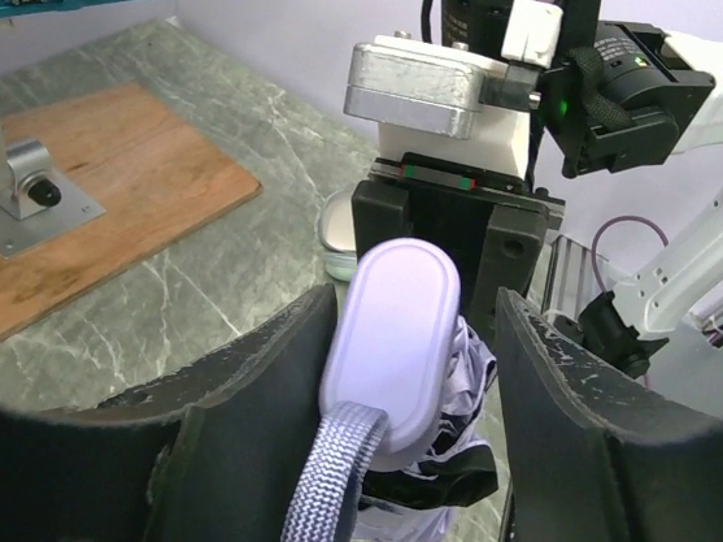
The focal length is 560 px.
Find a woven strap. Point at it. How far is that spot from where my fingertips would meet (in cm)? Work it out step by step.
Where the fingertips would meet: at (415, 299), depth ≈ 14.9 cm
Woven strap: at (326, 477), depth ≈ 10.0 cm
Ahead = object depth - fingertip depth = 10.0 - 14.9 = -4.9 cm
Right of the fingertips ≈ -1.4 cm
Down from the fingertips ≈ 2.6 cm
Total distance = √(ahead² + right² + down²) = √((-4.9)² + (-1.4)² + 2.6²) = 5.7 cm
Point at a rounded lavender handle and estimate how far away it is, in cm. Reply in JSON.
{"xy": [397, 333], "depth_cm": 12.6}
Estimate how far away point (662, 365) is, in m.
0.809
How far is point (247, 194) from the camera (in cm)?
66.9
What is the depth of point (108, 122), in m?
0.644
